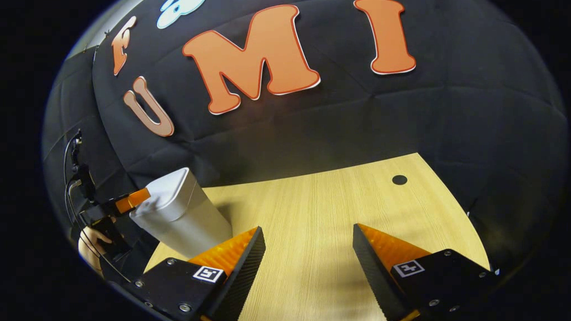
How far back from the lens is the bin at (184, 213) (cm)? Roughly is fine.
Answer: The camera is 37 cm from the bin at (184, 213).
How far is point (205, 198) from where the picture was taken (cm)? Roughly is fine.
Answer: Close to 49 cm.
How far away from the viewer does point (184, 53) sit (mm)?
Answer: Close to 394 mm.
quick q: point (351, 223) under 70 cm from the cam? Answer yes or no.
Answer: Yes.
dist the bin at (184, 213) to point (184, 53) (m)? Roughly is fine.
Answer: Approximately 0.53 m.
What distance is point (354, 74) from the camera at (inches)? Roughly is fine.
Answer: The camera is 16 in from point (354, 74).
